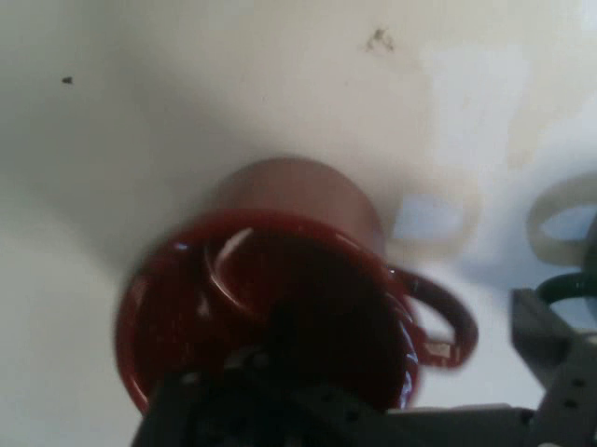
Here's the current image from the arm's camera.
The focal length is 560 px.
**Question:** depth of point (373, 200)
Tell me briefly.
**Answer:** The image puts point (373, 200) at a depth of 0.252 metres.

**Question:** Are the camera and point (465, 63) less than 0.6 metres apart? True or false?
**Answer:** True.

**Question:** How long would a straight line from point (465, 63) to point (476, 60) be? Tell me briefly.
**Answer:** The straight-line distance between point (465, 63) and point (476, 60) is 0.004 metres.

